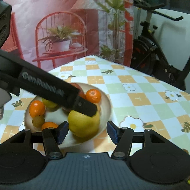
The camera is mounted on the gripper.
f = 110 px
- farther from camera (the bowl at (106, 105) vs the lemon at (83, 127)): The bowl.
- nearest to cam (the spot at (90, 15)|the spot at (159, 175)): The spot at (159, 175).
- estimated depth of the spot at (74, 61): 504 millimeters.
